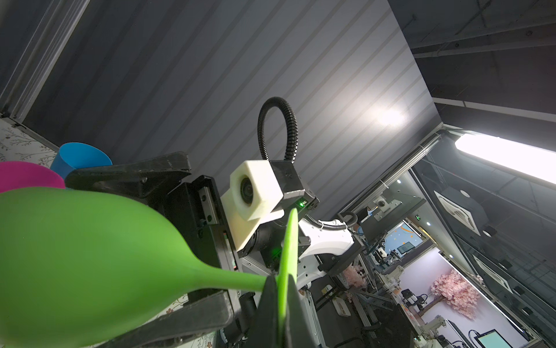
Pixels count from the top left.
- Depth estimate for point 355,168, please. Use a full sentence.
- The distance between the lens and point 355,168 is 76.3 centimeters.
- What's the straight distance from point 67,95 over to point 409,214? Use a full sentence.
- In the real scene, point 67,95 and point 409,214 are separated by 111.2 centimeters, point to point.
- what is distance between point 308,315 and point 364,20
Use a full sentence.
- Going straight from point 308,315 to point 364,20 covers 108.3 centimeters.
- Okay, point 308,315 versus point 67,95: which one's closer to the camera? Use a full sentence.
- The nearer to the camera, of point 308,315 and point 67,95, is point 67,95.
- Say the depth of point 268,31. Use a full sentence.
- Looking through the camera, point 268,31 is about 54.6 centimeters away.
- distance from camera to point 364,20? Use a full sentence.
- The camera is separated from point 364,20 by 56.6 centimeters.
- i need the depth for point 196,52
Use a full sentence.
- In this image, the depth of point 196,52 is roughly 54.3 centimeters.
